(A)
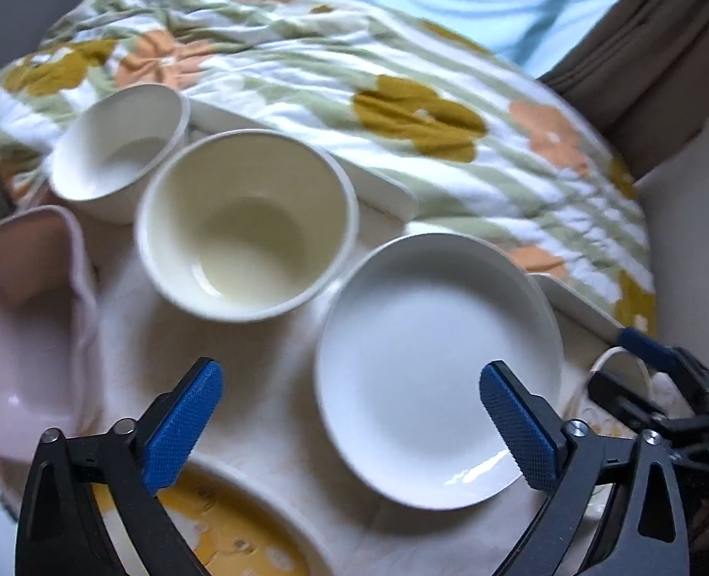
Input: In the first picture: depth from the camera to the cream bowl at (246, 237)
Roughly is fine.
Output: 19 cm.
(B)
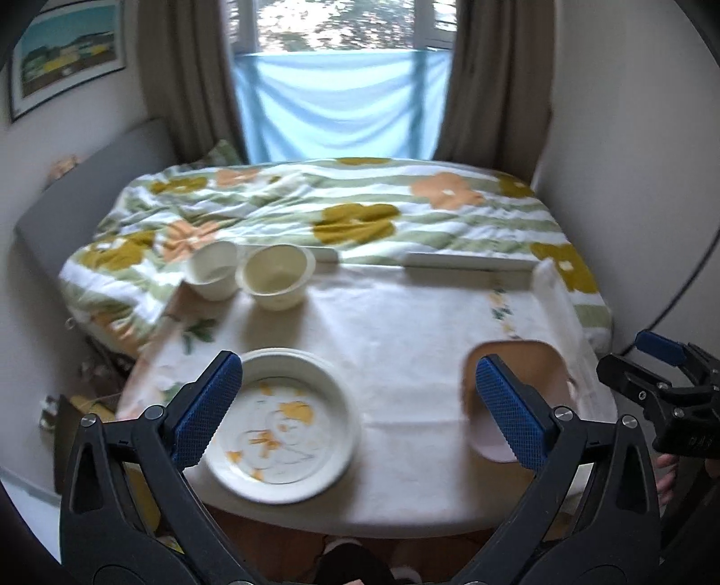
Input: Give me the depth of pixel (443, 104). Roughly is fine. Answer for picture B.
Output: 112 cm.
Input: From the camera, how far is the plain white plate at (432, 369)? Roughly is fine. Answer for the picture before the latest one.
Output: 20 cm.
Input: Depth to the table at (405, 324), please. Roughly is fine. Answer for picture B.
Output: 39 cm.
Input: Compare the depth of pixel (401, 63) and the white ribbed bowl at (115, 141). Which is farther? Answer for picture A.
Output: Pixel (401, 63).
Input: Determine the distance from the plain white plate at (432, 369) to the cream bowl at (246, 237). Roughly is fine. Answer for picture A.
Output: 15 cm.
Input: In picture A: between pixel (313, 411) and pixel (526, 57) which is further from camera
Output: Pixel (526, 57).
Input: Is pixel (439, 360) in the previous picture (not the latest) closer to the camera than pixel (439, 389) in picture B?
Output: Yes.
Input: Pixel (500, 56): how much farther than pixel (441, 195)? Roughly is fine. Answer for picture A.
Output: 25 cm.
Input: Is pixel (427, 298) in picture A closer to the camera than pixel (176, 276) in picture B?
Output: Yes.
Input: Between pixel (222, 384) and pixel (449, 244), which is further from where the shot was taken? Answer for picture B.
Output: Pixel (449, 244).
